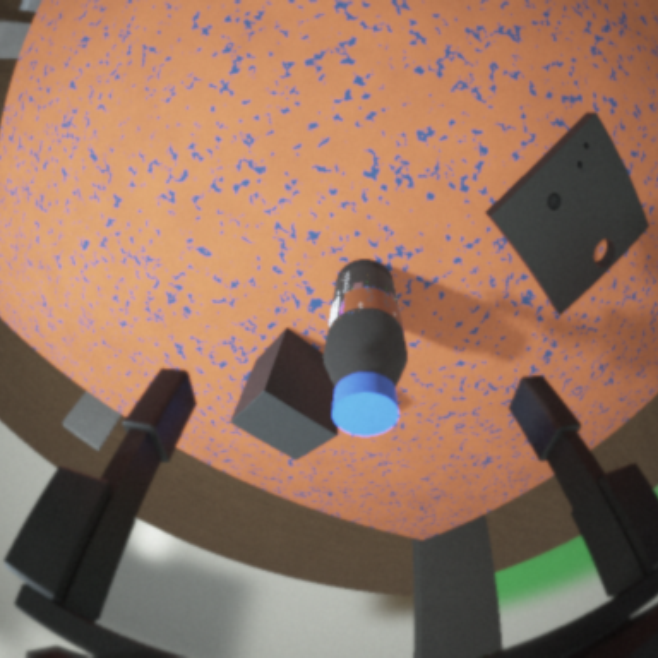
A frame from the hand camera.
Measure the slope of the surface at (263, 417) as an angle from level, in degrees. 0 degrees
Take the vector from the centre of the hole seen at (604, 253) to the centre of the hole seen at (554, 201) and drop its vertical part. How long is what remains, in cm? 8 centimetres
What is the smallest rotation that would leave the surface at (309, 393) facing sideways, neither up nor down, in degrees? 0 degrees
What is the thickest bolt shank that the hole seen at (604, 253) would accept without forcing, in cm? 3 centimetres
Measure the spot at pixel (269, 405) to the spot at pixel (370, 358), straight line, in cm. 10 centimetres
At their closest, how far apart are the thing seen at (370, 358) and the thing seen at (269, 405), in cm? 5 centimetres
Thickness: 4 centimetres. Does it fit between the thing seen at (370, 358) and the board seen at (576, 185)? yes
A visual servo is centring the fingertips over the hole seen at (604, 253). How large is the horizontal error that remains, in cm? 21 centimetres
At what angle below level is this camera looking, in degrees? 56 degrees
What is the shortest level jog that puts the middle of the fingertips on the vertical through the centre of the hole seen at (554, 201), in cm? 15 centimetres
